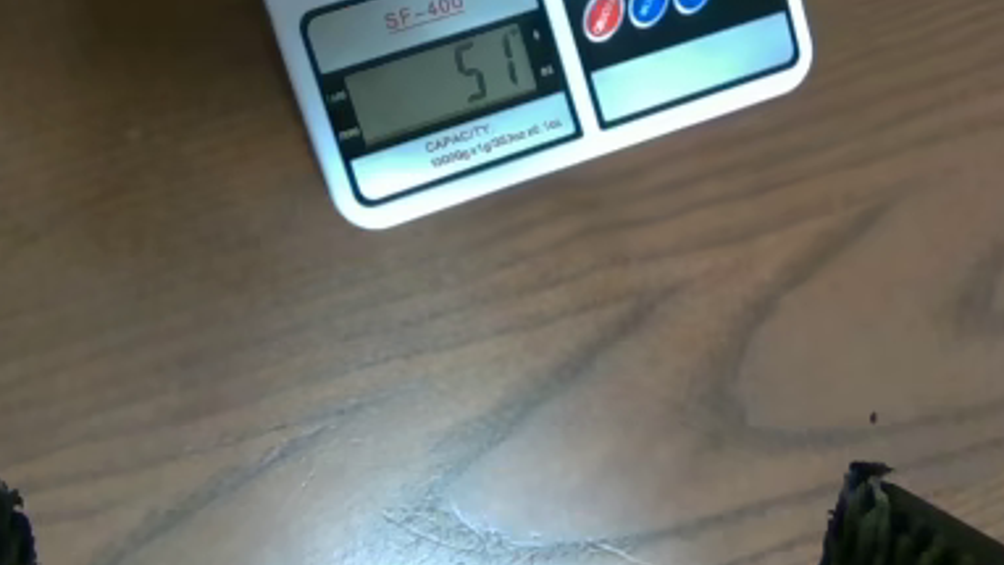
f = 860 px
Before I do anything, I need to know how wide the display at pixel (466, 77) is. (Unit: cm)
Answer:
It measures about 1.9 cm.
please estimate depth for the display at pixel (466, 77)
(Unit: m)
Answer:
That's 0.239 m.
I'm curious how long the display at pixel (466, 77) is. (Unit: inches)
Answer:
I make the display at pixel (466, 77) about 2.0 in.
